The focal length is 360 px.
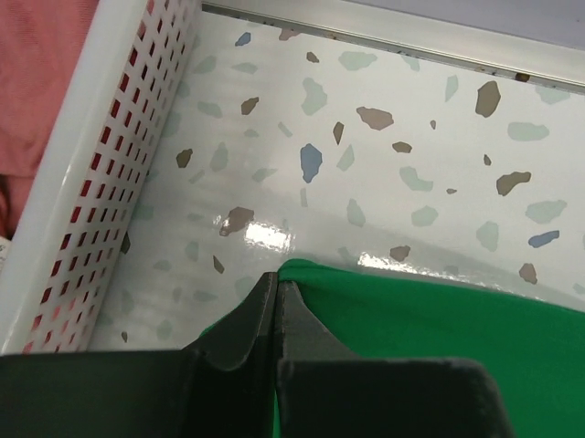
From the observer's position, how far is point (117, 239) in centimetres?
19.1

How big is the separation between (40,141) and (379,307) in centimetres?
16.9

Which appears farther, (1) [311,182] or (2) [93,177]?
(1) [311,182]

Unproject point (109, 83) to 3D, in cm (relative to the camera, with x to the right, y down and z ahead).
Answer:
(-5.5, -4.0, 10.2)

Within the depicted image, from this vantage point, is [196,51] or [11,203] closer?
[11,203]

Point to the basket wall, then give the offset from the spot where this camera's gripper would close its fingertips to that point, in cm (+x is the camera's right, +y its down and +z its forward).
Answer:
[110, 173], offset (-7.1, -4.5, 0.1)

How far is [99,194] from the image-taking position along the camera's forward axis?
5.75 inches

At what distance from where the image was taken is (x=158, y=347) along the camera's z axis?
201 millimetres

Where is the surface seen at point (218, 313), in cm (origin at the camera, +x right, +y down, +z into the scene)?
(-4.5, 5.1, 19.9)

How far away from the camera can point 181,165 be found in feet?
0.681

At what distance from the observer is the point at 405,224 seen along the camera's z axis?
19.2 cm

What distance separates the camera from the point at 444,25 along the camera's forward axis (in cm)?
19.9

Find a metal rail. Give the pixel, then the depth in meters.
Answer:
(384, 40), 0.204 meters

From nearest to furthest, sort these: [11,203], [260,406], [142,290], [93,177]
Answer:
[260,406] < [93,177] < [11,203] < [142,290]

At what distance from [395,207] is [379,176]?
0.75 inches

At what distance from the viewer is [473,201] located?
18.9 cm

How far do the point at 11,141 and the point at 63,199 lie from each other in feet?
0.235

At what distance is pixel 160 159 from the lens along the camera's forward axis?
209 mm

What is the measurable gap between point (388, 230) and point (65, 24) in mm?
168
